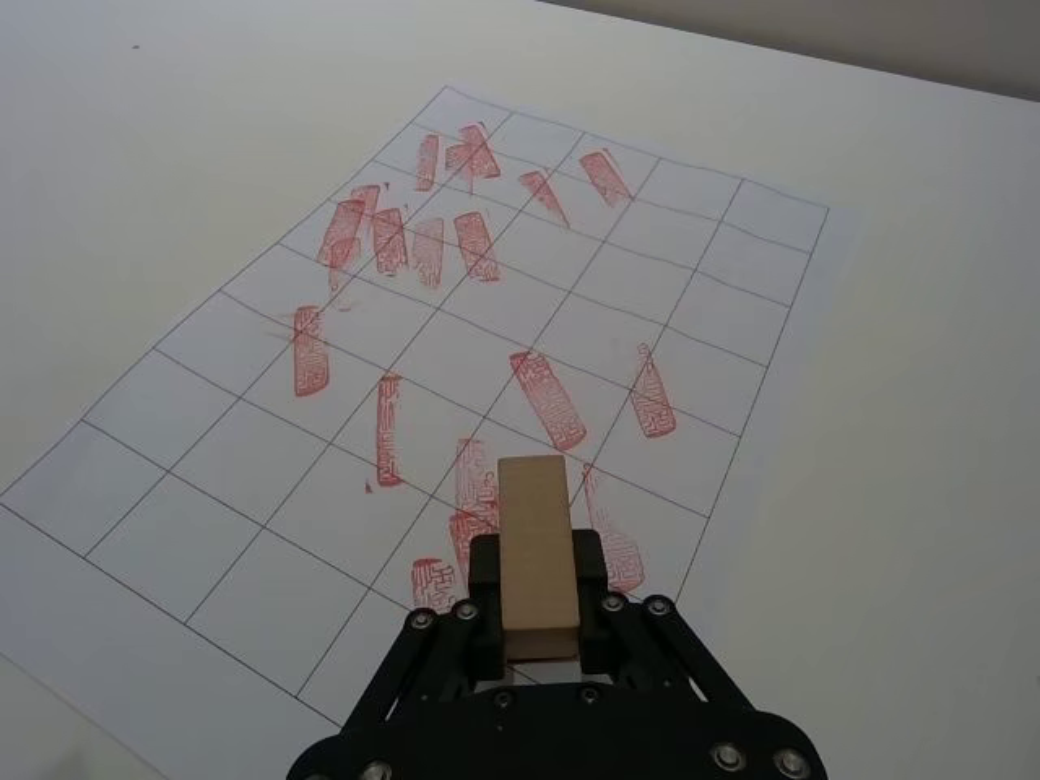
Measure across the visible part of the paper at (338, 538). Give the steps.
Actual size ≈ 29.7 cm
Opposite edges: (116, 735), (746, 179)
Size in pixels = √((746 − 116)² + (735 − 179)²) = 840 px
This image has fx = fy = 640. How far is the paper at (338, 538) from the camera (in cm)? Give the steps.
Distance from the camera = focal length × actual size / size in pixels = 640 × 29.7 / 840 = 22.6 cm
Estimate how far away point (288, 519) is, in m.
0.194
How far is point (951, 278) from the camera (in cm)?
25.2
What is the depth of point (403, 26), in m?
0.350
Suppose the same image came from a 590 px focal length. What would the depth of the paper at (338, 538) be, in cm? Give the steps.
Distance from the camera = focal length × actual size / size in pixels = 590 × 29.7 / 840 = 20.9 cm
